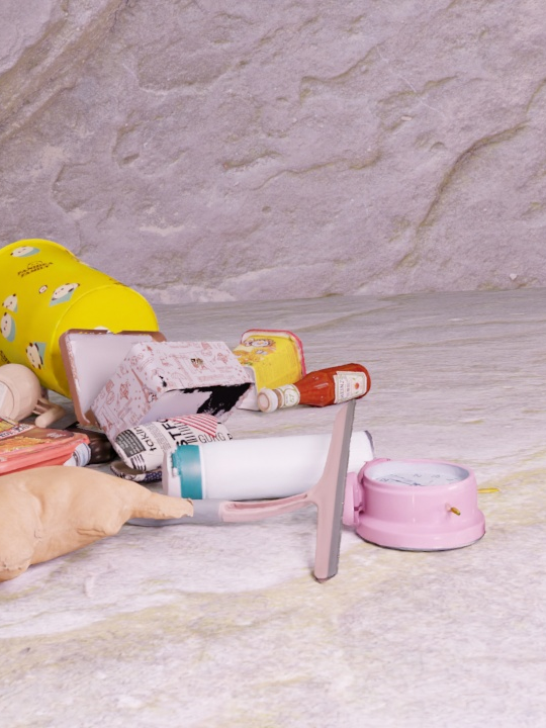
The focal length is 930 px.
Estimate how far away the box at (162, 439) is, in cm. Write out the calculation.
Edges: (110, 465), (230, 435)
True size across the view: about 15.0 cm
Size in the image = sqrt((230 - 110)^2 + (465 - 435)^2) = 124 px
Distance from the camera = focal length * true size / size in the image = 930 * 15.0 / 124 = 112.5 cm
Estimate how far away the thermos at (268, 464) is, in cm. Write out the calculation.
Edges: (162, 471), (373, 458)
True size across the view: about 22.6 cm
Size in the image = sqrt((373 - 162)^2 + (471 - 458)^2) = 211 px
Distance from the camera = focal length * true size / size in the image = 930 * 22.6 / 211 = 99.6 cm
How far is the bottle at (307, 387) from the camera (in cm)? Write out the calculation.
Edges: (257, 401), (370, 377)
True size across the view: about 17.8 cm
Size in the image = sqrt((370 - 257)^2 + (401 - 377)^2) = 116 px
Distance from the camera = focal length * true size / size in the image = 930 * 17.8 / 116 = 142.7 cm
